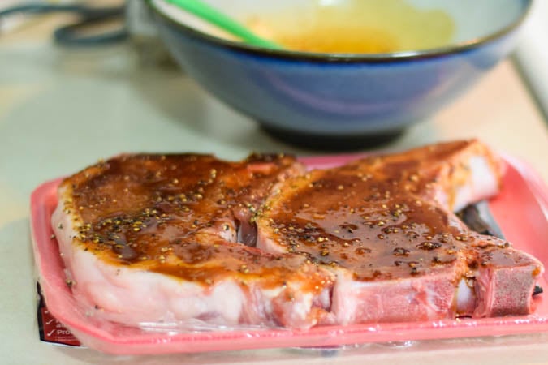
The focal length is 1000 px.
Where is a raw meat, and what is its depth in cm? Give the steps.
Location: (182, 245)
Edge pixels: (55, 211), (330, 281)
Size in the image = √((330 − 55)² + (281 − 211)²) = 284 px
Real size ≈ 12.5 cm
Distance from the camera = focal length × real size ÷ size in the image = 1000 × 12.5 ÷ 284 = 44.0 cm
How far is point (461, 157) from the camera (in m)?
0.523
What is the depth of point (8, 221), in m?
0.527
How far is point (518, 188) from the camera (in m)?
0.527
